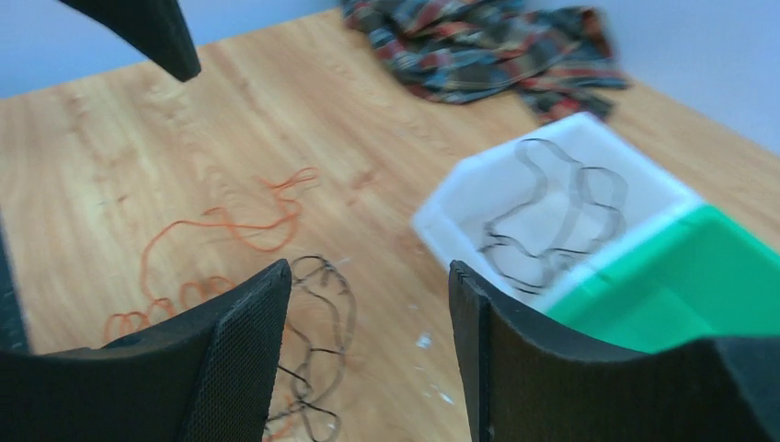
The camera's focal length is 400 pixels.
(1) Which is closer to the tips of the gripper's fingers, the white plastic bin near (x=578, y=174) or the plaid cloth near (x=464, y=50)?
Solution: The white plastic bin
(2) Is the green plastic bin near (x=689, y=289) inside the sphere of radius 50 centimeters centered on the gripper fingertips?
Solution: Yep
